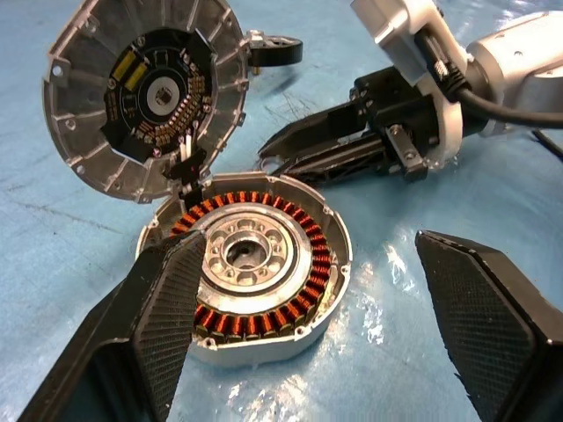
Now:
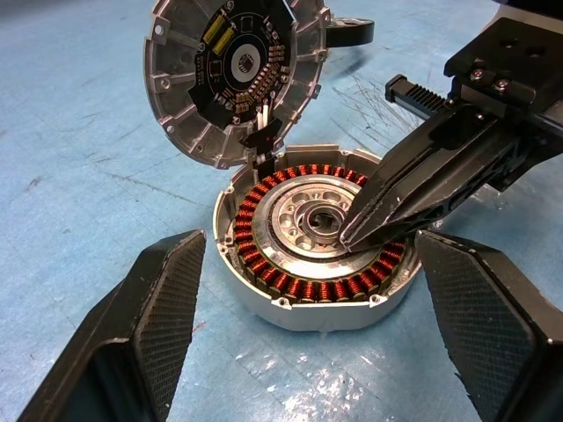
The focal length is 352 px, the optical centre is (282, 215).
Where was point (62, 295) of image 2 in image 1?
out of view
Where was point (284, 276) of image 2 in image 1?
[211, 313]
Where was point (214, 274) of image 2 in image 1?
hidden
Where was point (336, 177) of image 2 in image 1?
[263, 204]
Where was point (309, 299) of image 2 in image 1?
[236, 336]
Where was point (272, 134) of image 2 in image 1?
[197, 164]
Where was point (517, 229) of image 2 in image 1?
hidden
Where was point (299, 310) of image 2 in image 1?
[225, 351]
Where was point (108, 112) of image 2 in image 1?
[21, 132]
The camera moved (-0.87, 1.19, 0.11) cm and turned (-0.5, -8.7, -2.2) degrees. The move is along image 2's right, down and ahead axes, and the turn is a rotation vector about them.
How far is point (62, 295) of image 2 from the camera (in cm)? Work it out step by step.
Same point in image 1: out of view, so can't triangulate
Depth ≈ 15.9 cm
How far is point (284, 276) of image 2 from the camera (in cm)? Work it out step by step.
Same point in image 1: (211, 313)
Lens distortion: small
Without the rotation = (211, 313) rotated by (0.5, 8.7, 2.2) degrees = (262, 306)
Disparity in y = 306 − 276 = 30 px
Pixels from centre = 306 − 215 = 91 px
Depth = (focal length × move down − pixels from centre × move ahead) ÷ disparity = (352 × 1.19 − 91 × 0.11) ÷ 30 = (418.88 − 10.01) ÷ 30 = 408.87 ÷ 30 = 13.6 cm
